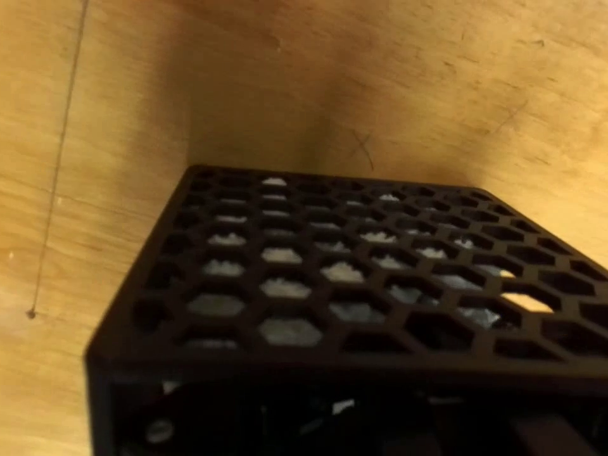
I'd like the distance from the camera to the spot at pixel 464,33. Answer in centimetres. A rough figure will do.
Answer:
19 cm
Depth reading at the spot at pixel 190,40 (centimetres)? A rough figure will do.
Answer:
18 cm
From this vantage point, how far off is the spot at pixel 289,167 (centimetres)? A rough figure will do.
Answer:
21 cm
